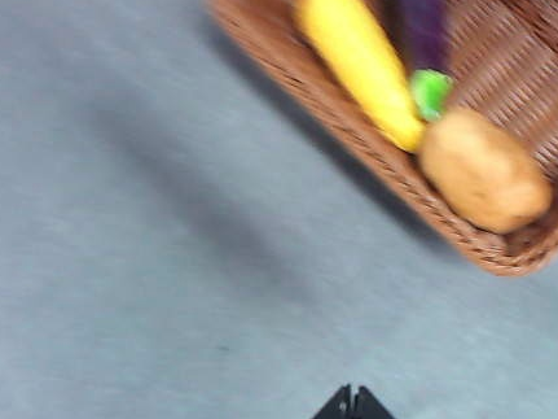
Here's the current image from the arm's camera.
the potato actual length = 9.8 cm
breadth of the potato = 6.5 cm
